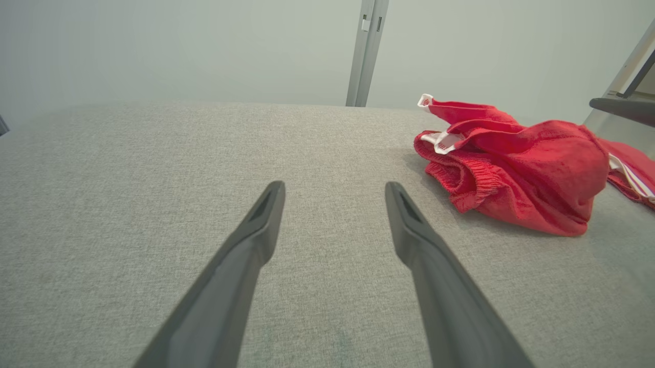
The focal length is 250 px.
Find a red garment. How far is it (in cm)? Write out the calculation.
Position in the image: (522, 173)
Opposite edges: (495, 217), (517, 122)
Size in pixels = √((517 - 495)² + (217 - 122)²) = 98 px
True size ≈ 9.8 cm
Distance = focal length × true size / size in pixels = 250 × 9.8 / 98 = 25.0 cm
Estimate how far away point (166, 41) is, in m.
0.570
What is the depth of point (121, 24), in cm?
52.3
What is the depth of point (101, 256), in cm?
16.9
